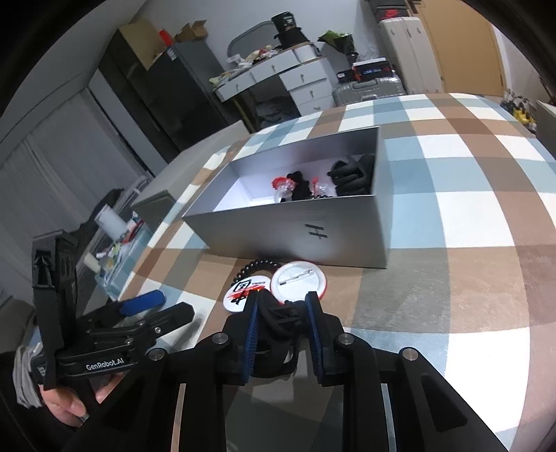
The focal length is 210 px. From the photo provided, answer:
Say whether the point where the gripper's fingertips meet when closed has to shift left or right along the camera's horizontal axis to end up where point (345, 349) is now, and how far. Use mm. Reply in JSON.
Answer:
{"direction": "right", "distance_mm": 22}

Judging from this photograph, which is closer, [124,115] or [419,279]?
[419,279]

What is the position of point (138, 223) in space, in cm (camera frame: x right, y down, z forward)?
(-73.6, -9.5, 90.4)

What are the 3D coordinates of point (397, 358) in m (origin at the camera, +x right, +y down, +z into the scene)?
(0.044, 0.045, 0.066)

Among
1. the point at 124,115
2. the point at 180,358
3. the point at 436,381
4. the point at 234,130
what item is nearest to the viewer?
the point at 436,381

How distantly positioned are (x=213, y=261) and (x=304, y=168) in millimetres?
144

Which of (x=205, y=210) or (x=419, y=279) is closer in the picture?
(x=419, y=279)

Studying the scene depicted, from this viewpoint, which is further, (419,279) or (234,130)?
(234,130)

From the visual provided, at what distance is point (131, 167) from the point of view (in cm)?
259.8

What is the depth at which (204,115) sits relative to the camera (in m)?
1.744

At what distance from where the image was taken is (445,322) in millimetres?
93

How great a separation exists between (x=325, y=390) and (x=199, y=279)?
18.0 centimetres

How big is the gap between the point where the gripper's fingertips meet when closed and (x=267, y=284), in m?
0.035

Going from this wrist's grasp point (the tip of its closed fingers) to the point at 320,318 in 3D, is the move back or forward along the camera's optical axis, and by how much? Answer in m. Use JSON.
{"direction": "back", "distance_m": 0.038}

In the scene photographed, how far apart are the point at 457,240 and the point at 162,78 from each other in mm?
2494

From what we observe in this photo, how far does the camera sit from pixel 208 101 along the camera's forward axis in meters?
1.591

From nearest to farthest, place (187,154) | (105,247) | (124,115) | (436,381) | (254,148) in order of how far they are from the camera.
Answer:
(436,381) < (254,148) < (187,154) < (105,247) < (124,115)

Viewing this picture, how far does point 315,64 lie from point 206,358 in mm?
1730

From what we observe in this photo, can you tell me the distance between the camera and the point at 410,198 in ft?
0.545

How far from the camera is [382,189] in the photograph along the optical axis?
118mm

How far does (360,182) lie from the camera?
154 mm

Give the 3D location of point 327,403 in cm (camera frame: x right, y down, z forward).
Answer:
(2.5, 9.4, 9.6)

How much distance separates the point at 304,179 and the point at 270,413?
215 mm

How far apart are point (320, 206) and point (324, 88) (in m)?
1.651

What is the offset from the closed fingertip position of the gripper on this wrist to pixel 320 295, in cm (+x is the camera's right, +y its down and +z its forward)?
(2.4, 0.1, 1.4)

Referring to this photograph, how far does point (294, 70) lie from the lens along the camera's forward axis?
1221 millimetres

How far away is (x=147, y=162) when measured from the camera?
2580 millimetres
